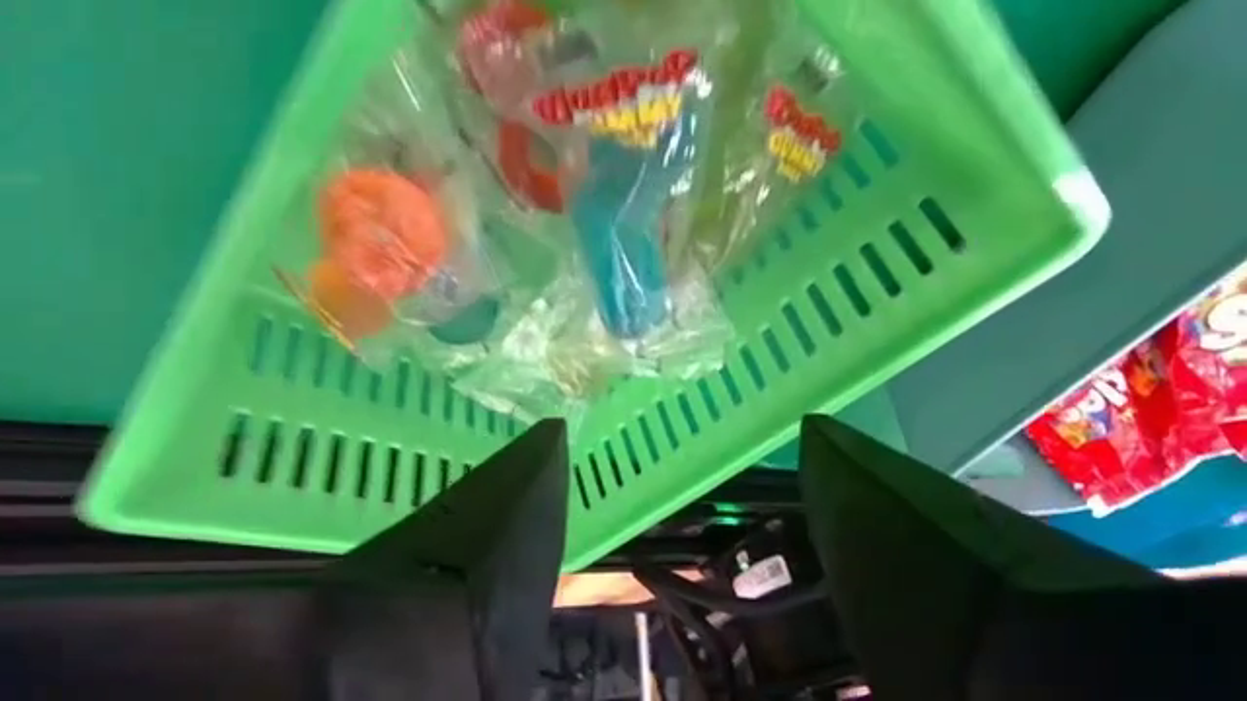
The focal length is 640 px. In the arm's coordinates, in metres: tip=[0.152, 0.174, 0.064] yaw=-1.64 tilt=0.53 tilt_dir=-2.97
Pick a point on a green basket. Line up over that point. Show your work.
Green basket: at (587, 293)
Where the gripper would land: (651, 313)
Gap right in the image ≈ -0.012 m
Gap up in the image ≈ 0.002 m
Image right, in the arm's axes = (cos(yaw), sin(yaw)) = (cos(-1.64), sin(-1.64)) = (-0.069, -0.998)
Image up, in the arm's axes = (-sin(yaw), cos(yaw)) = (0.998, -0.069)
Move = gap right · image right + gap up · image up = -0.012 · (-0.069, -0.998) + 0.002 · (0.998, -0.069) = (0.003, 0.012) m
Target = tip + move = (0.152, 0.174) + (0.003, 0.012) = (0.155, 0.186) m
Length of the move = √(0.003² + 0.012²) = 0.012 m
Lined up to begin with (within 0.02 m)? 0.012 < 0.02, so yes
